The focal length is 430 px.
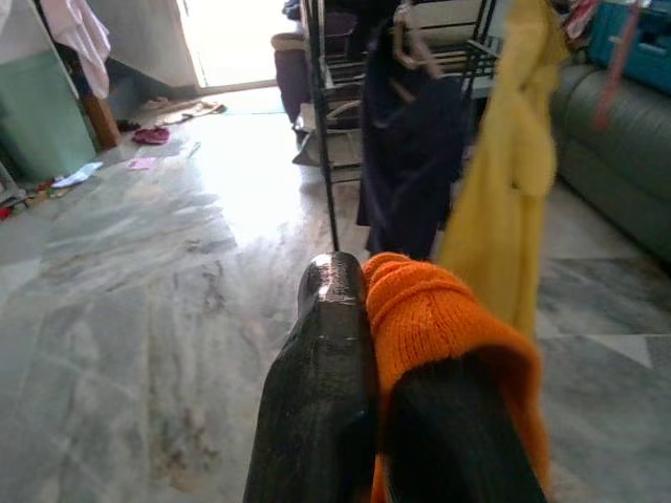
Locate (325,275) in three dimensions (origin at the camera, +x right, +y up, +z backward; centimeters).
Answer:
(-0.3, -0.5, -7.8)

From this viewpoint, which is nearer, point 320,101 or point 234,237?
point 320,101

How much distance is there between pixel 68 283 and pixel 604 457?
1.486m

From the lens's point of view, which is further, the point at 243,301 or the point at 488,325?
the point at 243,301

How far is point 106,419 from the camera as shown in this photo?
93.4 centimetres

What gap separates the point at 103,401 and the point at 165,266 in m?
0.493

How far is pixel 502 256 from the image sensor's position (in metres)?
0.502

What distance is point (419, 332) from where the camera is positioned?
0.061 meters

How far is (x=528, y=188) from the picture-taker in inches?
18.86

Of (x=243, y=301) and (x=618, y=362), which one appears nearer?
(x=618, y=362)

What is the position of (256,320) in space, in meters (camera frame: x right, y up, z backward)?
(-0.227, -0.193, -1.153)

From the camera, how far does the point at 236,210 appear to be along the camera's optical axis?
1.617 metres

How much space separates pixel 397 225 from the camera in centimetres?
55.7

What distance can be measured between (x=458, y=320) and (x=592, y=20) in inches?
65.14

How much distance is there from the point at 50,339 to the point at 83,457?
41.1 cm

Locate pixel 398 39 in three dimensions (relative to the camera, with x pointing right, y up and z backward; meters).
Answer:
(0.074, 0.266, -0.539)

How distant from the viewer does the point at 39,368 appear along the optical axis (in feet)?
3.473

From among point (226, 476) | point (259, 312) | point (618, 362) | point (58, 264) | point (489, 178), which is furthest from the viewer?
point (58, 264)

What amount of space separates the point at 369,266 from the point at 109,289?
1396mm

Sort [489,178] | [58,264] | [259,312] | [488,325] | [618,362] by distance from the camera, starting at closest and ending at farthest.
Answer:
[488,325]
[489,178]
[618,362]
[259,312]
[58,264]

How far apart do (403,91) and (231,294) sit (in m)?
0.866

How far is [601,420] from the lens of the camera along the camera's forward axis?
87.8 centimetres

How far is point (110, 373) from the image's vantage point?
103.3 cm
